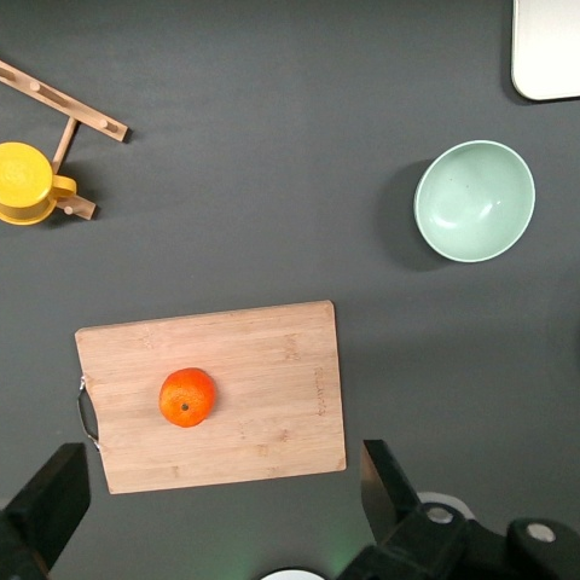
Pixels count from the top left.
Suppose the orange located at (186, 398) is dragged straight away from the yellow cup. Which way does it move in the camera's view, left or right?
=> Right.
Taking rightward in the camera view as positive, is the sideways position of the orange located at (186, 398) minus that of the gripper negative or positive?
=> Negative.
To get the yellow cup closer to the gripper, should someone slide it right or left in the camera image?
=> Right.
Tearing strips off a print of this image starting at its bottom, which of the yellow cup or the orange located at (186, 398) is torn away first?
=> The orange.
